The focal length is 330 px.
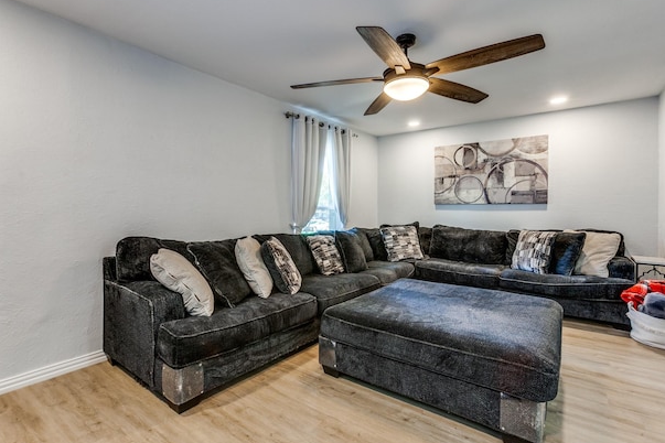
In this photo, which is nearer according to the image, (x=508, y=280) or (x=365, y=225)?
(x=508, y=280)

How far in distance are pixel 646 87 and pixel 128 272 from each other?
16.7 feet

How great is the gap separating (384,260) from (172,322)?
2996 mm

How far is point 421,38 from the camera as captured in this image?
7.93 feet

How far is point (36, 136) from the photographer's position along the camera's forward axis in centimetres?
217

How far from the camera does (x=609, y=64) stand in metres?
2.82

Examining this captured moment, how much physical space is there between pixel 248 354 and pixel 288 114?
279cm

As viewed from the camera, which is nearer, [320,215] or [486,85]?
[486,85]

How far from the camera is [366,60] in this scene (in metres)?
2.75

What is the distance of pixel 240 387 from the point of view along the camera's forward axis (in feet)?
7.08

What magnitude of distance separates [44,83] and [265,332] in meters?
2.24

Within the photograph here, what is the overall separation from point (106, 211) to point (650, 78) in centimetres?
497

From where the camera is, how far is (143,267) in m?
2.35

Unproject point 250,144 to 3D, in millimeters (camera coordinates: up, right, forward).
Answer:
(838, -891, 3587)

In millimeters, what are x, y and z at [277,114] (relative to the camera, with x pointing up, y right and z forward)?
(1269, -649, 3866)

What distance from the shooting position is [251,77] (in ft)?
10.5

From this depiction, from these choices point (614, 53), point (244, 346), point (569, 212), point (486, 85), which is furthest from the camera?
point (569, 212)

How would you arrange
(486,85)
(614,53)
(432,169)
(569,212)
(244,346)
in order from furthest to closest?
(432,169), (569,212), (486,85), (614,53), (244,346)

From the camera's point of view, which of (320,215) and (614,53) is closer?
(614,53)

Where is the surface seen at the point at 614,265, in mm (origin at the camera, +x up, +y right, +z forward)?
(-434, 2819, 3268)

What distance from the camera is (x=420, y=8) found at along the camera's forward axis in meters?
2.05

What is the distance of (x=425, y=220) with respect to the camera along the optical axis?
5.24m

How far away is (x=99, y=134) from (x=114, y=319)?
135 centimetres
